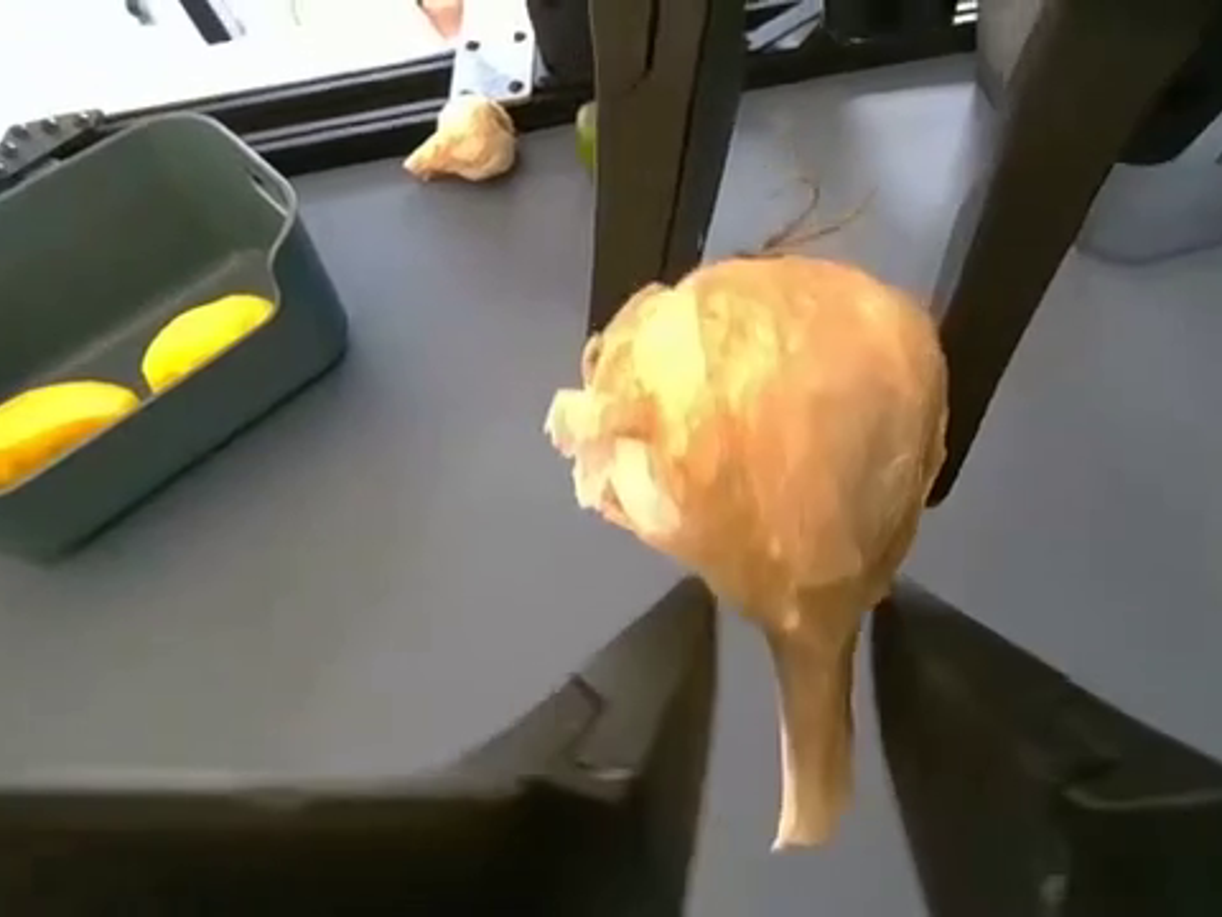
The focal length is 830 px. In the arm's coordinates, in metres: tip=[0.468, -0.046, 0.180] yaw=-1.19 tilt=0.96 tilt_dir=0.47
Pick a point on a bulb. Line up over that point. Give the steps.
Bulb: at (759, 436)
Where the gripper would land: (801, 613)
Error right in the picture: about -0.001 m
Error up in the picture: about 0.000 m
Picture right, in the arm's axes = (cos(yaw), sin(yaw)) = (cos(-1.19), sin(-1.19)) = (0.372, -0.928)
Picture up, in the arm's axes = (-sin(yaw), cos(yaw)) = (0.928, 0.372)
Move = error right * picture right + error up * picture up = -0.001 * (0.372, -0.928) + 0.000 * (0.928, 0.372) = (0.000, 0.001) m
Goal = tip + move = (0.468, -0.046) + (0.000, 0.001) = (0.468, -0.045) m
Distance to move = sqrt(0.000^2 + 0.001^2) = 0.001 m
Lined up before the move (within 0.02 m)? 0.001 < 0.02, so yes
